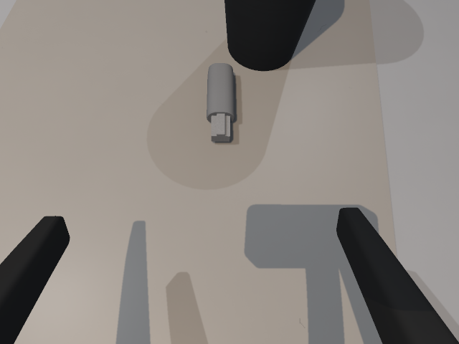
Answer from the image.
The jaws are nearer to one of pixel (270, 7) and the plug at (220, 100), namely the plug at (220, 100).
The gripper's remaining advance to be level with pixel (94, 24) is 186 millimetres.
To line the gripper up with pixel (94, 24), it needs to move 89 millimetres to the left.
The camera sees pixel (311, 166) at a depth of 215 millimetres.
Compared with the jaws, pixel (311, 166) is off to the right.
